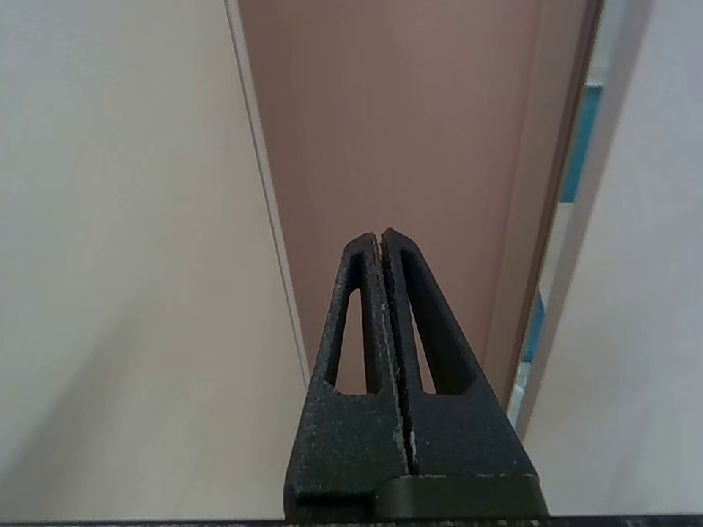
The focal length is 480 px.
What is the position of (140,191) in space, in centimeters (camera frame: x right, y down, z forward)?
(-10.7, -3.7, 23.6)

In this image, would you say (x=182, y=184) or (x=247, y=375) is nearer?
(x=182, y=184)

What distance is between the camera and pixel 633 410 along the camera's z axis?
604 millimetres

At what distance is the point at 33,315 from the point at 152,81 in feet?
0.468

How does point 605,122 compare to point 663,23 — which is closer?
point 663,23

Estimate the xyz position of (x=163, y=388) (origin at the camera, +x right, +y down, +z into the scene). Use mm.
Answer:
(-104, 69, 257)

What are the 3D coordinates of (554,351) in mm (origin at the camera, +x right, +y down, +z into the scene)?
(235, 102, 555)

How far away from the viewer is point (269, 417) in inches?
17.74

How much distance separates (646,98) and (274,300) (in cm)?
36.1

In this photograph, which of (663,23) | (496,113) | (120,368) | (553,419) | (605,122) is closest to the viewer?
(120,368)

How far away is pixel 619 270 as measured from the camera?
0.478 m

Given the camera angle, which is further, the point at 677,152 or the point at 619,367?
the point at 619,367

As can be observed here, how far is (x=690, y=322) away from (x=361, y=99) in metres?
0.419

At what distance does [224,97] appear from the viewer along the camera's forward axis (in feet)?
1.149

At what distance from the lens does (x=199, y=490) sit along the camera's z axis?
0.986ft

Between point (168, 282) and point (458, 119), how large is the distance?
0.351m

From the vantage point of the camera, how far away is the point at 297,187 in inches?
22.16

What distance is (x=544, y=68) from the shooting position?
44.3 cm

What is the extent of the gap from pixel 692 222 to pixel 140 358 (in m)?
0.469

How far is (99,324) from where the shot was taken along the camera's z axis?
8.01 inches

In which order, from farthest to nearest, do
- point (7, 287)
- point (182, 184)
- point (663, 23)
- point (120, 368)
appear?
1. point (663, 23)
2. point (182, 184)
3. point (120, 368)
4. point (7, 287)

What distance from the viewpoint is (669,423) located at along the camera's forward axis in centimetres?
61.4

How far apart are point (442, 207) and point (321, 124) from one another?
169mm
